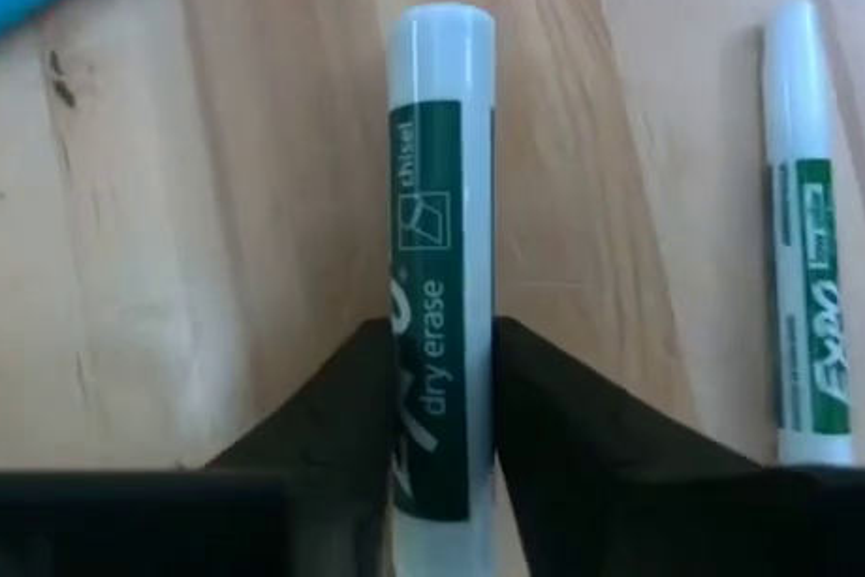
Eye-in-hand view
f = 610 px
<question>To pick up the green label seen at (440, 183), how wide is it across?</question>
<answer>0.010 m</answer>
<question>Along the viewing direction, how far away is the green label seen at (440, 183)?</question>
<answer>0.086 m</answer>
<question>The green label seen at (440, 183): how long?</question>
<answer>0.059 m</answer>
